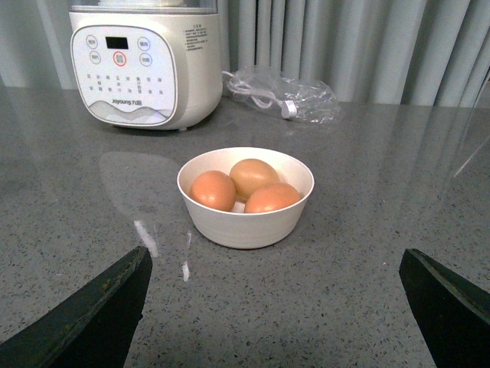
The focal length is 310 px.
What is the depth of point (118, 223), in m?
0.287
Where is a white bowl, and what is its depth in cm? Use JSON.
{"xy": [235, 229], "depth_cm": 23.5}
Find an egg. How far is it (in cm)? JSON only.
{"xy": [213, 188], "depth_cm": 26.8}
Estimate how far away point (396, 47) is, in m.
0.621
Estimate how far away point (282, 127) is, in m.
0.521
